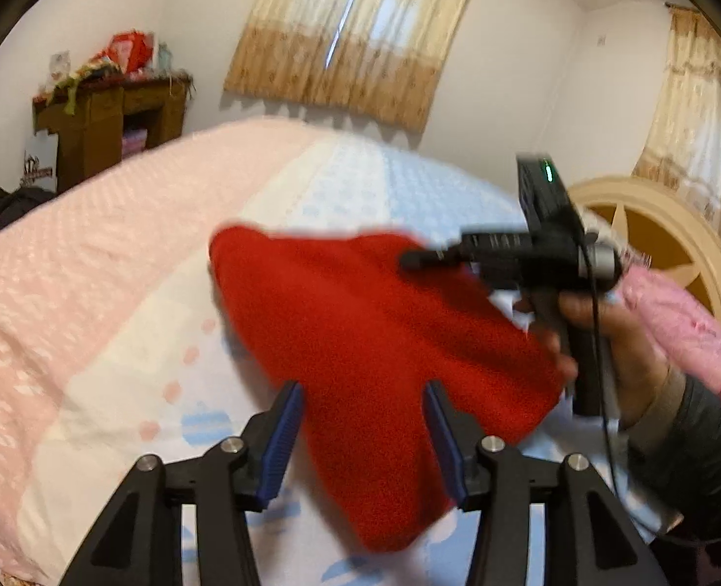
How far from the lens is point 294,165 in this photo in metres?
0.61

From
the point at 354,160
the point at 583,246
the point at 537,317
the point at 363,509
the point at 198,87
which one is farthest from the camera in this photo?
the point at 198,87

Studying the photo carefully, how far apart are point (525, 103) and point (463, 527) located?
8.825 ft

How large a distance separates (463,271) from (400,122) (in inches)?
84.28

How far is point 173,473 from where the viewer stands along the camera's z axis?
60 millimetres

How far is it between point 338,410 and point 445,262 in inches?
5.31

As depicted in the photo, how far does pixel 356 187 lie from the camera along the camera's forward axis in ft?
1.94

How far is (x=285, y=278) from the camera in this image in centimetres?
17.8

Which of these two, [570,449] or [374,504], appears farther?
[570,449]

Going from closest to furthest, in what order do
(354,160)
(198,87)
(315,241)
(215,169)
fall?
(315,241)
(215,169)
(354,160)
(198,87)

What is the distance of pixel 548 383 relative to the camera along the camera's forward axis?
0.15m

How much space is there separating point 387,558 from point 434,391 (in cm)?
9.5

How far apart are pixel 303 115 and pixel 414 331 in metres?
2.28

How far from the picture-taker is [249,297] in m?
0.17

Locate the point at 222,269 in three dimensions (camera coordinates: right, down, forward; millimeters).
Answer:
(-96, -17, 193)

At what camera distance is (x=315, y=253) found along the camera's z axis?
0.22 metres

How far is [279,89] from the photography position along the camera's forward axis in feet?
5.75

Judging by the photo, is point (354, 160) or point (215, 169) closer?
point (215, 169)

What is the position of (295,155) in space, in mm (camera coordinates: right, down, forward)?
(-161, -342, 679)

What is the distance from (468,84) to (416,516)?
8.231ft

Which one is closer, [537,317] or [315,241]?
[537,317]

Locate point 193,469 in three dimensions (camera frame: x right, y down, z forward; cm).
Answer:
(-4.7, 4.9, 6.4)

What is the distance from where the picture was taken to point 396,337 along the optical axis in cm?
16.8
